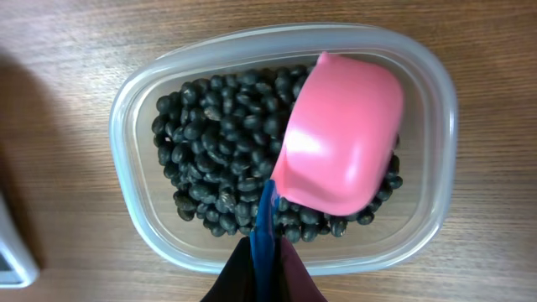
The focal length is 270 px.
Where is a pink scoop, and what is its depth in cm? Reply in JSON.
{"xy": [347, 111], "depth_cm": 10.9}
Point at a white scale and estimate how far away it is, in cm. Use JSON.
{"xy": [19, 271], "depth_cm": 24.9}
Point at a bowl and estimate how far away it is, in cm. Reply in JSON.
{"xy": [375, 246], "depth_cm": 13.9}
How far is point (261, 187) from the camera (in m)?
0.144
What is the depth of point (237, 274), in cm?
6.6
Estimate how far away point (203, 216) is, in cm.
15.9
